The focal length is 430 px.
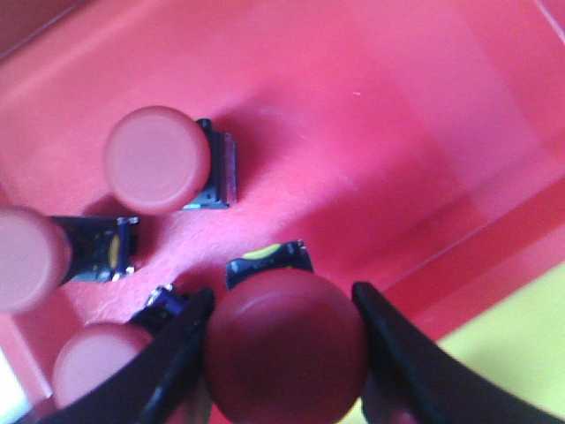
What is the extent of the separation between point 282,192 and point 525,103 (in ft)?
0.420

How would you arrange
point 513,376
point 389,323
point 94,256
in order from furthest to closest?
1. point 513,376
2. point 94,256
3. point 389,323

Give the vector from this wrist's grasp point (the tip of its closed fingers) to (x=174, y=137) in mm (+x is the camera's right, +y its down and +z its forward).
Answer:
(-40, -54, 35)

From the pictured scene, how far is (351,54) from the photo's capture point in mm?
224

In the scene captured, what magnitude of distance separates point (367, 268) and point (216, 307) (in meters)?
0.138

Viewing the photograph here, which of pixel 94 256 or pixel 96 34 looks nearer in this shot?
pixel 94 256

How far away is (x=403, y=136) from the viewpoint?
221 mm

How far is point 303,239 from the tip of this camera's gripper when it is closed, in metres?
0.107

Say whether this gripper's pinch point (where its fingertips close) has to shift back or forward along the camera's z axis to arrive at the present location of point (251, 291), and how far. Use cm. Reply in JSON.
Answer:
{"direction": "back", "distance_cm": 2.7}

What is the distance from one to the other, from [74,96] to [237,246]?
0.119 metres

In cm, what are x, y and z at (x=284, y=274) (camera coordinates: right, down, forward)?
(0.1, 1.5, 9.2)

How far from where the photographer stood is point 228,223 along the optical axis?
22.6 centimetres

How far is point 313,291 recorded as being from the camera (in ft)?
0.291

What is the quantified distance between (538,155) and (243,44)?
0.158m

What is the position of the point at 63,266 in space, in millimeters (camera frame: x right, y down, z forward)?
(-79, 23, 159)

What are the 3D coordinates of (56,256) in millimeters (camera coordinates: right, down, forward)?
(-80, 19, 156)

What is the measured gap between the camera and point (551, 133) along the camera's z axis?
21.5 cm

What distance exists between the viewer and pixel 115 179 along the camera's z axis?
0.153m

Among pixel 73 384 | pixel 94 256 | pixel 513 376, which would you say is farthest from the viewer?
pixel 513 376

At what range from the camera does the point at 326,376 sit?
0.281ft

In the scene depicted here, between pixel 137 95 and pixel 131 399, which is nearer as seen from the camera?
pixel 131 399

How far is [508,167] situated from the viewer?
0.710 feet

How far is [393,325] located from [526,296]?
16.1 cm

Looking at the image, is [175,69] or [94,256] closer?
[94,256]

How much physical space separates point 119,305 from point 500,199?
7.88 inches

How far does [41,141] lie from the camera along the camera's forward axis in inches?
9.25

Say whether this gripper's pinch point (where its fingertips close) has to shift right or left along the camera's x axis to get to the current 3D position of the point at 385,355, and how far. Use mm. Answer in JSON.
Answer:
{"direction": "right", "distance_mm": 17}
